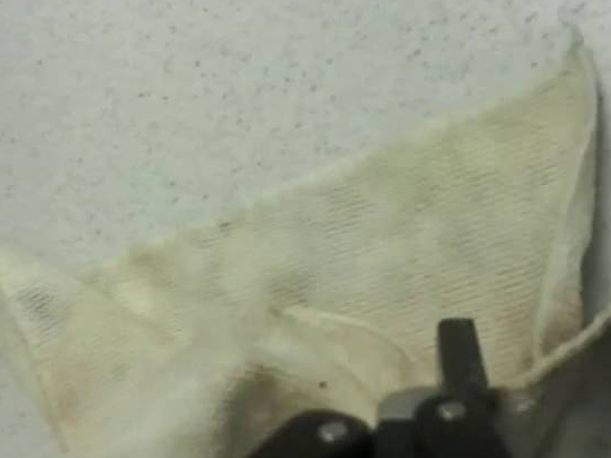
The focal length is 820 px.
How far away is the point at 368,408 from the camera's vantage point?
0.200 metres

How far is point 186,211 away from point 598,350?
6.40 inches

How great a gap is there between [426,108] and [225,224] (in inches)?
3.09

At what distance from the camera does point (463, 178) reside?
8.85 inches

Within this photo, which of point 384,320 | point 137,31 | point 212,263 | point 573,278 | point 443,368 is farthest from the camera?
point 137,31

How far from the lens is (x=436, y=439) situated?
0.117 meters

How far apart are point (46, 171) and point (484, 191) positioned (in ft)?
0.658

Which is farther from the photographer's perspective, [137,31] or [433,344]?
[137,31]

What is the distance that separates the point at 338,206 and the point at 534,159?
6.2 centimetres

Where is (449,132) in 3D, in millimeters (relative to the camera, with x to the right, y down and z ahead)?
(42, -28, 237)

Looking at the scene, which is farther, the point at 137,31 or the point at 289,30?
the point at 137,31

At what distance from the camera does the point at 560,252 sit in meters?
0.200

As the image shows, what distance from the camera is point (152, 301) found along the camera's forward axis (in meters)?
0.280

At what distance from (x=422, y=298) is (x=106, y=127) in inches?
6.55

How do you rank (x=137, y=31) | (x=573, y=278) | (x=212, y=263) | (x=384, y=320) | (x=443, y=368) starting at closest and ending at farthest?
(x=443, y=368) → (x=573, y=278) → (x=384, y=320) → (x=212, y=263) → (x=137, y=31)

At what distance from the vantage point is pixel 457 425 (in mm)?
120

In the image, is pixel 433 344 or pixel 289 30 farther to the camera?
pixel 289 30

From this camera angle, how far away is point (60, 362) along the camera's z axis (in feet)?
0.908

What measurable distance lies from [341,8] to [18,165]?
0.164m

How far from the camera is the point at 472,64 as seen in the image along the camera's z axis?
240 mm

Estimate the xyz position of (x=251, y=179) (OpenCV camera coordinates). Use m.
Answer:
(-0.018, -0.016, 0.280)

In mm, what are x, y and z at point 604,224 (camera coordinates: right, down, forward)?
(77, -1, 205)

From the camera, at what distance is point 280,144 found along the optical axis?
0.277 metres
